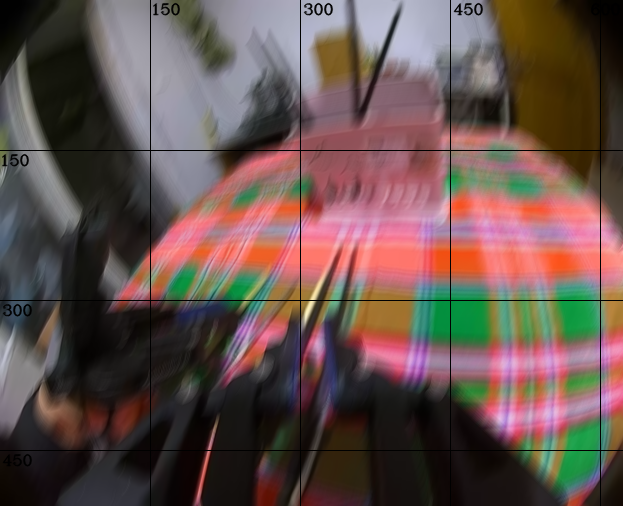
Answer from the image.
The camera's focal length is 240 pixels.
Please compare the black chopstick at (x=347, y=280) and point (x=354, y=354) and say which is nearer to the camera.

It looks like point (x=354, y=354) is nearer.

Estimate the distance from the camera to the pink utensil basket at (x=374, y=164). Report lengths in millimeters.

Depth: 202 mm.

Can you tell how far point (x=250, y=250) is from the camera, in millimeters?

275 mm.

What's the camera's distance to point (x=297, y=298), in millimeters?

The depth is 203 mm.

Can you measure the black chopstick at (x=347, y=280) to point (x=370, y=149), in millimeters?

Just about 118 mm.

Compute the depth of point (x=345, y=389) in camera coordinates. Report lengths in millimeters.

Close to 73 mm.

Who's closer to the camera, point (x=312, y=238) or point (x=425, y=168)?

point (x=425, y=168)

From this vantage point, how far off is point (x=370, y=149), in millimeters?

Approximately 191 mm.

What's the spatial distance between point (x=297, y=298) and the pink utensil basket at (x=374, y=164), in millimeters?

The distance is about 140 mm.

